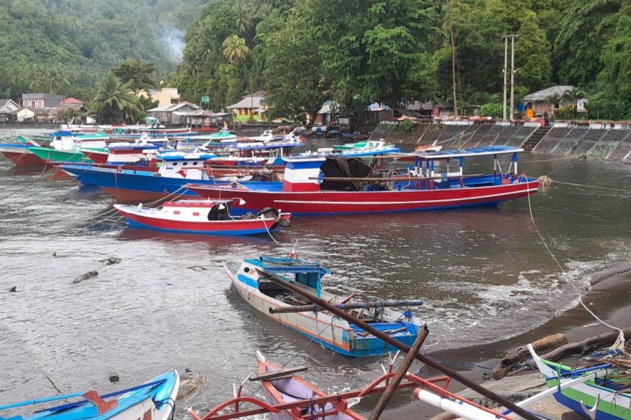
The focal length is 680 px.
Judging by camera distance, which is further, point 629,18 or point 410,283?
point 629,18

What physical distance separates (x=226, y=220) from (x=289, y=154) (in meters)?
18.3

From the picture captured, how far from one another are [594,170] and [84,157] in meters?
36.7

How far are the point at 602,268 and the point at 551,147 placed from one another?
32.6 metres

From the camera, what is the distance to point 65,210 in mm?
35562

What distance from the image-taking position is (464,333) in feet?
53.5

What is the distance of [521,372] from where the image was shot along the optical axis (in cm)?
1339

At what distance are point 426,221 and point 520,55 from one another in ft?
140

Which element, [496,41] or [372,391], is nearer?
[372,391]

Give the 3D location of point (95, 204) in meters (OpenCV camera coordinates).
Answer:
(-11.99, -0.30, 37.41)

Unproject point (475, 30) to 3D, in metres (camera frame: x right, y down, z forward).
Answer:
(16.40, -18.45, 70.12)

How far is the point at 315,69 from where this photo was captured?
7862cm

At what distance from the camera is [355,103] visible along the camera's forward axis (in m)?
75.4

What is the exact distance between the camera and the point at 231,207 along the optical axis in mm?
32125

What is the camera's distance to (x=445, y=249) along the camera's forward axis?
83.7 ft

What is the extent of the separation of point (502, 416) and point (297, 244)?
63.3ft

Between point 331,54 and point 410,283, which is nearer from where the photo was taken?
point 410,283

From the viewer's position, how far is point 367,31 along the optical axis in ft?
213

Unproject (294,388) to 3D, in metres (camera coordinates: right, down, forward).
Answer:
(-0.32, 2.72, 10.41)

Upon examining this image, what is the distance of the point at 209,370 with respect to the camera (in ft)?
48.5

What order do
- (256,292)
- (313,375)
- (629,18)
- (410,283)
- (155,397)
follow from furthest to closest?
(629,18), (410,283), (256,292), (313,375), (155,397)

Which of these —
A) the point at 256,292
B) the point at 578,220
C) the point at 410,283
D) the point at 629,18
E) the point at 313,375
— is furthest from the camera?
the point at 629,18

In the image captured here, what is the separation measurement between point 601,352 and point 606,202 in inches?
924
